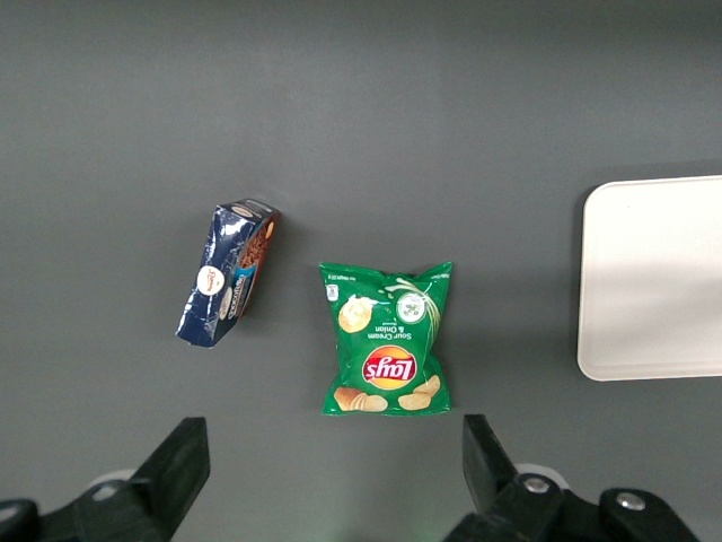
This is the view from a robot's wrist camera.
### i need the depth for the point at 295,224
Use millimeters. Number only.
547

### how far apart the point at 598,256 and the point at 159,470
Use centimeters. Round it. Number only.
56

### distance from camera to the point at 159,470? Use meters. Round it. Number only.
0.11

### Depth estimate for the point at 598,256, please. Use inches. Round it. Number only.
22

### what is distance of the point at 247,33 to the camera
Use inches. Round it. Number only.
20

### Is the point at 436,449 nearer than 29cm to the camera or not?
no

